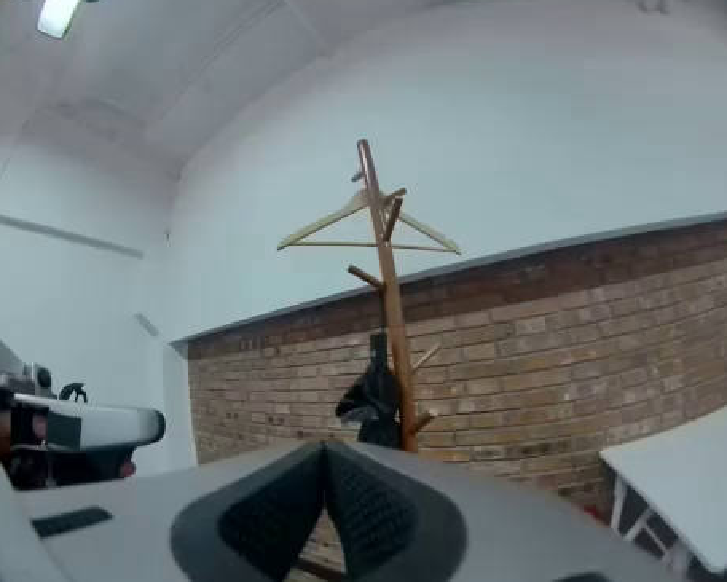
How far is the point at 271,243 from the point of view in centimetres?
112.4

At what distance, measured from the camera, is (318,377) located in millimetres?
1017

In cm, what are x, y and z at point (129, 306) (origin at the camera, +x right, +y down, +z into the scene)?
(-169.5, 6.7, 126.8)

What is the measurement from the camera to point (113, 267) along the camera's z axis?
1224mm

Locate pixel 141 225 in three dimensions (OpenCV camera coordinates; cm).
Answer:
(-181.7, -61.9, 149.2)

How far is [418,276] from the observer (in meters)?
0.85

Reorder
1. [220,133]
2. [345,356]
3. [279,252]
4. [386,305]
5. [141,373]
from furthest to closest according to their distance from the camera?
[220,133] > [141,373] > [279,252] > [345,356] > [386,305]

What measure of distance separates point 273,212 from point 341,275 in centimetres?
56.5

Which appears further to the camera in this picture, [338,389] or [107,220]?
[107,220]

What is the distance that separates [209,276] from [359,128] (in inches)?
46.36

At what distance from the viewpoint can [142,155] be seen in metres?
1.59

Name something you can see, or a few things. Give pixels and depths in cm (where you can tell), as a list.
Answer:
- pole [388, 279]: 49.7 cm
- umbrella [370, 393]: 40.5 cm
- wooden hanger [367, 217]

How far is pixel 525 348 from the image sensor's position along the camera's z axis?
2.416 feet

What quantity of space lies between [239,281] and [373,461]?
128.0cm

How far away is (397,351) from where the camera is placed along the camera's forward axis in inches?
18.03

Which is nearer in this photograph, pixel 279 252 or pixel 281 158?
pixel 279 252

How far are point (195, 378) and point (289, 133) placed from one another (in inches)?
70.16

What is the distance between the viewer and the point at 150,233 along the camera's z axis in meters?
1.56
